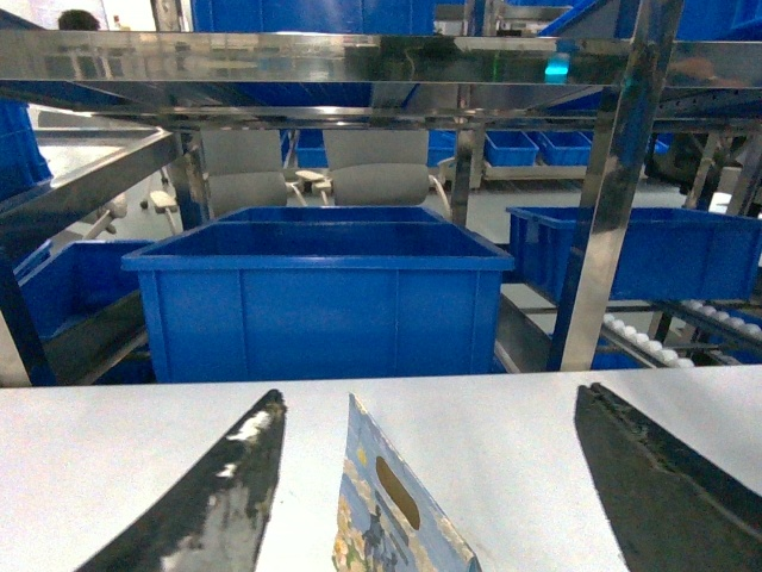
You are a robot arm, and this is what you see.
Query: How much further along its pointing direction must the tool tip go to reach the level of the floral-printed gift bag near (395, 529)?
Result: 8.5 centimetres along the approach axis.
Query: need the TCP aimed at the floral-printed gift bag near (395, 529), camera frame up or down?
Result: Down, in the camera frame.
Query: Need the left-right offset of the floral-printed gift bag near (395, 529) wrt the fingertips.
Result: 0.6 centimetres left or so.
